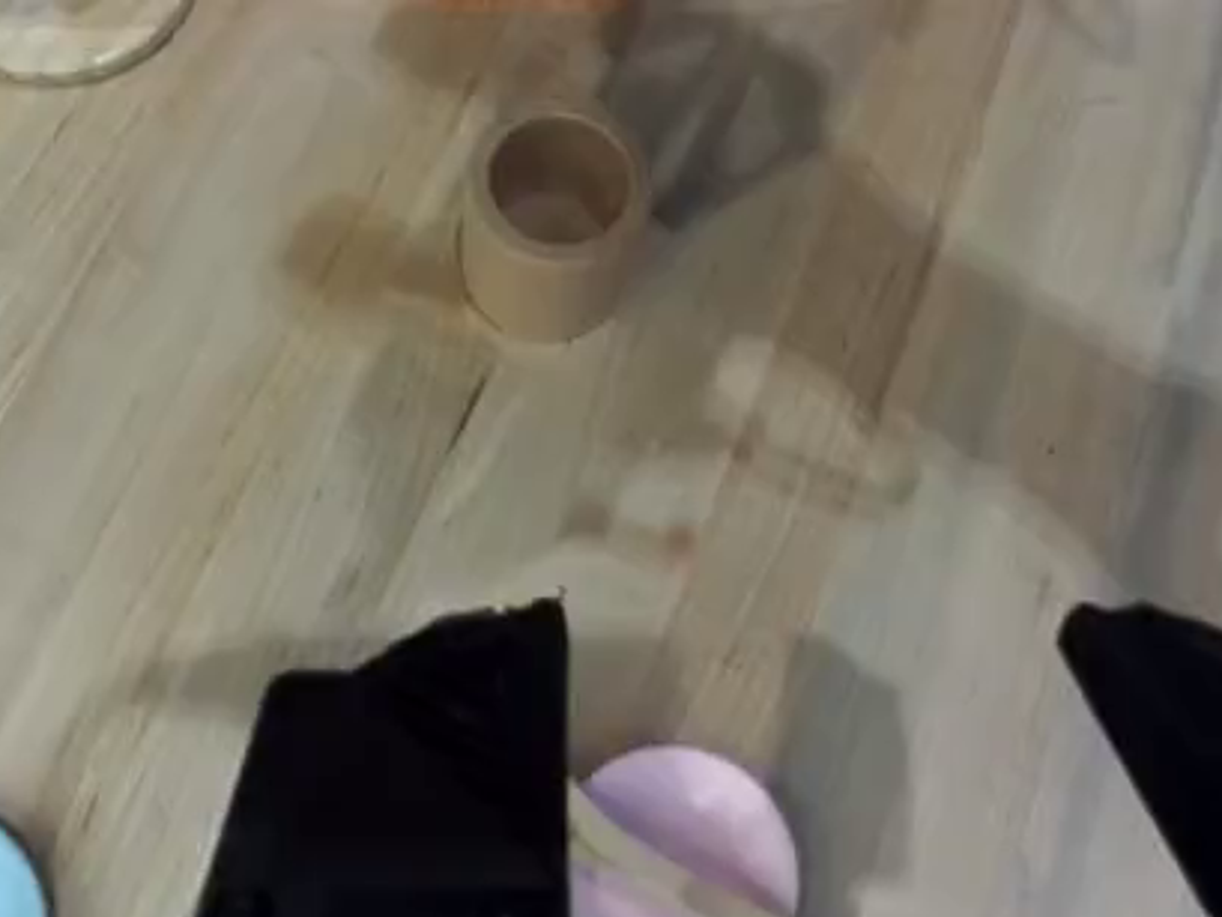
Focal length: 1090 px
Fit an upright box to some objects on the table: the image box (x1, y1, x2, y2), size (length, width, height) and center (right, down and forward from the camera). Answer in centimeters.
- wooden cup: [460, 105, 651, 341]; [5.9, 5.4, 5.8]; [-2.0, -7.2, 36.5] cm

